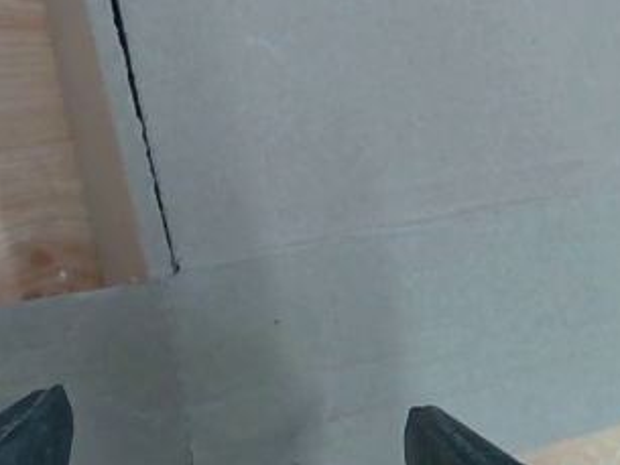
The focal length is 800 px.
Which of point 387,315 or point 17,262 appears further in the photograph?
point 17,262

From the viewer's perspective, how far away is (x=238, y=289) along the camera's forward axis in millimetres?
160

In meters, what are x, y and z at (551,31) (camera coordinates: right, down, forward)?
(0.058, -0.048, 0.205)

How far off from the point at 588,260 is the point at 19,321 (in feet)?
0.437

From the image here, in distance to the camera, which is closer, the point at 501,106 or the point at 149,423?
the point at 149,423

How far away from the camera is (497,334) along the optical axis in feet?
0.604

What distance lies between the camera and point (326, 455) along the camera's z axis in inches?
6.45

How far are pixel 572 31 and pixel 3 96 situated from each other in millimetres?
147

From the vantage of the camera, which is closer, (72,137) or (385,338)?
(385,338)

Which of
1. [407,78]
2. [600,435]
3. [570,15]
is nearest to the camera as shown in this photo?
[407,78]

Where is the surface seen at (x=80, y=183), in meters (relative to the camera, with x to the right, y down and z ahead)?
(-0.063, -0.013, 0.215)

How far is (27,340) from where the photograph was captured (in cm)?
16.5

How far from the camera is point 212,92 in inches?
6.56

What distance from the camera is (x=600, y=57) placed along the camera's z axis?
0.685 ft

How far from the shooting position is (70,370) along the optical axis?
0.530 feet

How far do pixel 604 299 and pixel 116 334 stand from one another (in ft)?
0.386

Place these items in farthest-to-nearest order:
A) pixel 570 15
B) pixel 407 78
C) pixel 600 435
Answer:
pixel 600 435, pixel 570 15, pixel 407 78

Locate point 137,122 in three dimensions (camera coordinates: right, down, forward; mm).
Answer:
(-35, -22, 159)

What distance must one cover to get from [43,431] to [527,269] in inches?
4.58

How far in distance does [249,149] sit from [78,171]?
0.070m

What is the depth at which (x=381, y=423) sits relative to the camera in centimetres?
17.0

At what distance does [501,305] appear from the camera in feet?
0.607

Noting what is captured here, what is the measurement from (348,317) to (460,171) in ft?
0.145
